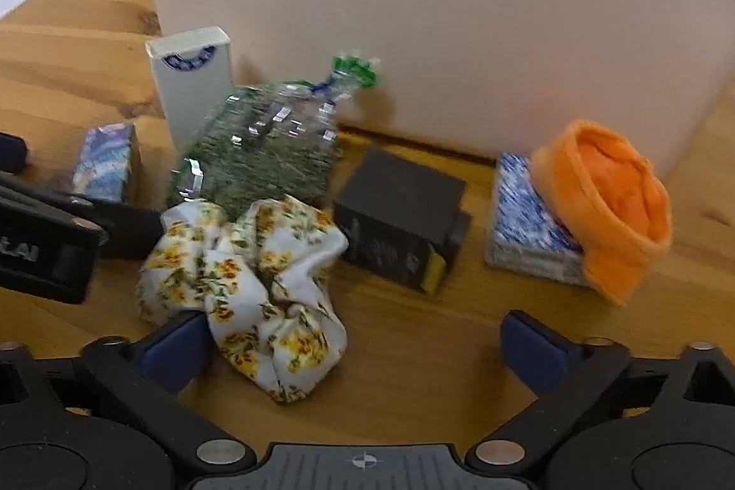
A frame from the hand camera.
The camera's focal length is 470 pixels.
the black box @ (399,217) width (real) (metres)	0.046
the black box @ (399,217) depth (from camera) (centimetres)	15.6
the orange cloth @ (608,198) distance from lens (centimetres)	15.5
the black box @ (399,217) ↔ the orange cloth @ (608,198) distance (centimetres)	7.7
